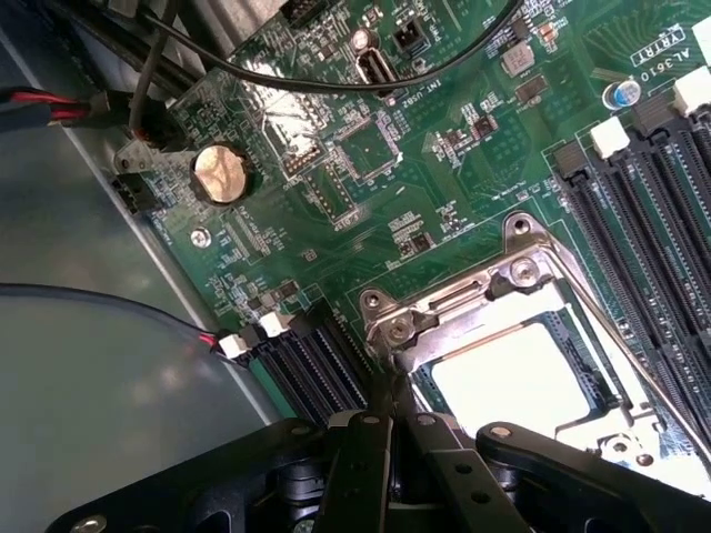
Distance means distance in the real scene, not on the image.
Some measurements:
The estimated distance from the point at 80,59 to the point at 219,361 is 5 inches.
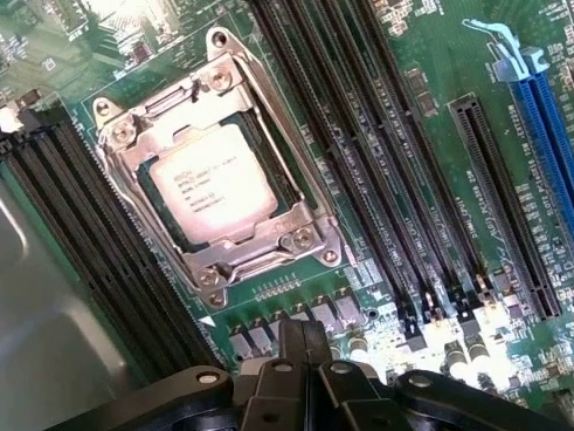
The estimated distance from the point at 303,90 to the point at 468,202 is 3 inches.
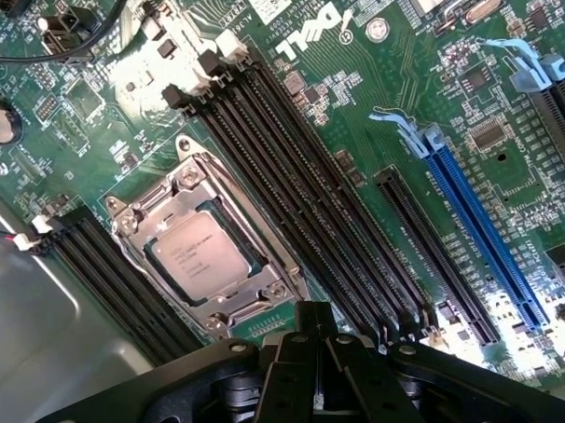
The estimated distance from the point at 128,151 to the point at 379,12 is 5 inches.
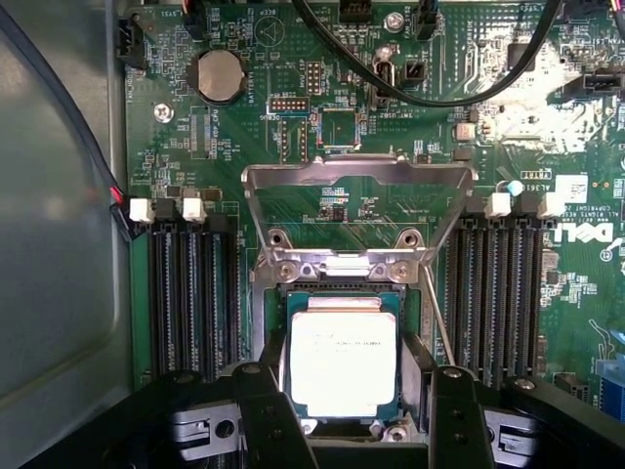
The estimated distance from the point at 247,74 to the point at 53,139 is 3 inches.
